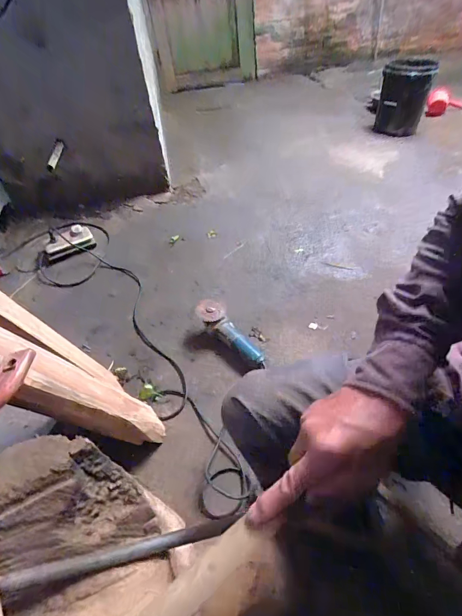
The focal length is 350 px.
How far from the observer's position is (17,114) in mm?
1297

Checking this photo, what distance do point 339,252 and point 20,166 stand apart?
1369mm

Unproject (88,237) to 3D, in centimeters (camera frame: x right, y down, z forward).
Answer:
(-61.0, -30.3, 152.0)

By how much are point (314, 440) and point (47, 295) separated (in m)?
1.410

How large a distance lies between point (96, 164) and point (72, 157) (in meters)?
0.099

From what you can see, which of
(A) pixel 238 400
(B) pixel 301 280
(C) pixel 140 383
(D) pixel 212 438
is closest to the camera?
(A) pixel 238 400

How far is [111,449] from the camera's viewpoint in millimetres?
838

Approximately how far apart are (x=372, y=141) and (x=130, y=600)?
7.640 ft

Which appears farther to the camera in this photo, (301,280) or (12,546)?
(301,280)

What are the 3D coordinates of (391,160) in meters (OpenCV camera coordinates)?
(1.018, -0.939, 2.253)

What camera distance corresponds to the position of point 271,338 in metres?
1.138

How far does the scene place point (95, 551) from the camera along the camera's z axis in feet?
1.639

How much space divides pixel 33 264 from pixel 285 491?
144.5cm

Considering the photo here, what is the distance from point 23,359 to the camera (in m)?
0.485

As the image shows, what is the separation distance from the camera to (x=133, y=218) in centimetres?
171.6

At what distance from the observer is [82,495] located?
0.514 meters

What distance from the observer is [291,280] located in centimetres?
135.6

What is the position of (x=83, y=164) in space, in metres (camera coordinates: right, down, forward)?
(-0.624, -0.607, 1.503)

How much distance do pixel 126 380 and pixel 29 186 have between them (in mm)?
1048

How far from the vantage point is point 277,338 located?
44.71 inches

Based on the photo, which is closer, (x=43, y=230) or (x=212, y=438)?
(x=212, y=438)

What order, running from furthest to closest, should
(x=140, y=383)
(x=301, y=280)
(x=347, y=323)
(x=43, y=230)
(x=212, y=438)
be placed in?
1. (x=43, y=230)
2. (x=301, y=280)
3. (x=347, y=323)
4. (x=140, y=383)
5. (x=212, y=438)
